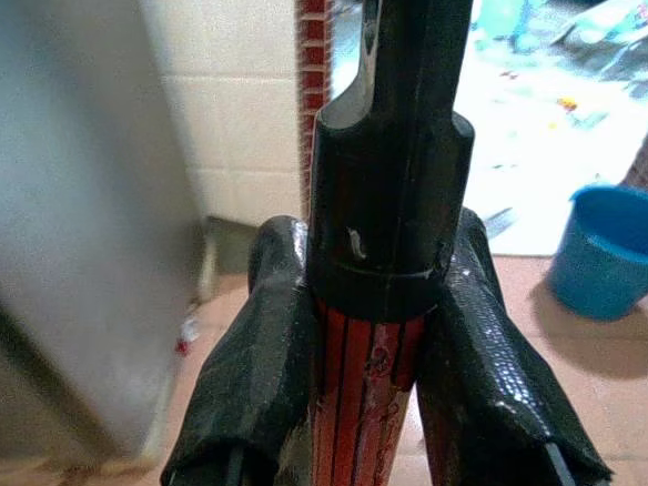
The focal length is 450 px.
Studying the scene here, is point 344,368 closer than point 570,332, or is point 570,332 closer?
point 344,368

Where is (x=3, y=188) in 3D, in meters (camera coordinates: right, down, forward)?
(-0.342, -0.059, 0.486)

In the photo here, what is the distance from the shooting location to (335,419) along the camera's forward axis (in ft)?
0.296

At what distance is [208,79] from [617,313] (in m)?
1.085

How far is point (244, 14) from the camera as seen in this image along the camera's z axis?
34.63 inches

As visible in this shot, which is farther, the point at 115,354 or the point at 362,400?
the point at 115,354

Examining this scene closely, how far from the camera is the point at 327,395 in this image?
0.087 m

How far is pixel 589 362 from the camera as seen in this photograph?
1.012m

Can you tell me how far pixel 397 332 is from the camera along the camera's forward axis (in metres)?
0.073

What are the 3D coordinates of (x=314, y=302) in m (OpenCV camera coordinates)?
(-0.002, 0.010, 0.076)

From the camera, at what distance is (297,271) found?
79mm

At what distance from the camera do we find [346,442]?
0.094m

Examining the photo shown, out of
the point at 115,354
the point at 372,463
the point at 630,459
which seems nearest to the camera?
the point at 372,463

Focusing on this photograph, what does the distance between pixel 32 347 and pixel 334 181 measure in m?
0.615

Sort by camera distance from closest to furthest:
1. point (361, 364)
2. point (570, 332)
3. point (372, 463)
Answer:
1. point (361, 364)
2. point (372, 463)
3. point (570, 332)

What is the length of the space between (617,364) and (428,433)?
1.159 metres

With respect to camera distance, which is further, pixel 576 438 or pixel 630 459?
pixel 630 459

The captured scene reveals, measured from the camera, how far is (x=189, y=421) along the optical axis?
0.059 m

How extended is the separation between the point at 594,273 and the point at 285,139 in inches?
30.01

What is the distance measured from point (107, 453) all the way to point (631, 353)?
43.86 inches

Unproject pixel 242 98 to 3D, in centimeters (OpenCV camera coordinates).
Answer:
(-17.9, -31.8, 99.7)

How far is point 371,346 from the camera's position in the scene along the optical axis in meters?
0.075

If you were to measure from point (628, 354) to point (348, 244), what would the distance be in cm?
121.4
